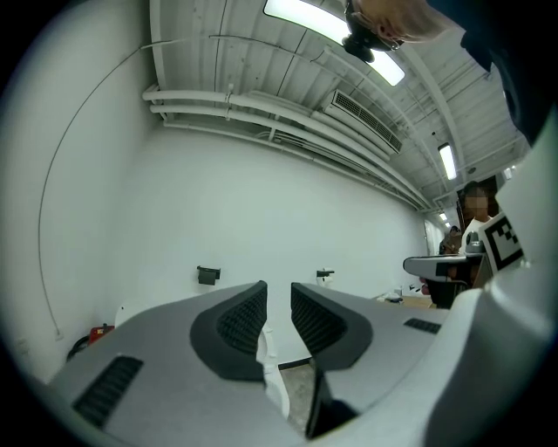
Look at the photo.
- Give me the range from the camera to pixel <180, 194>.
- That's 104.3 cm.
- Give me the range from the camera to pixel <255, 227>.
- That's 121.3 cm.
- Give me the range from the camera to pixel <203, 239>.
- That's 103.1 cm.
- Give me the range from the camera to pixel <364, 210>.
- That's 184.1 cm.
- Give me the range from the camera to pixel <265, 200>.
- That's 131.3 cm.
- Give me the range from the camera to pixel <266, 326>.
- That's 75.8 cm.
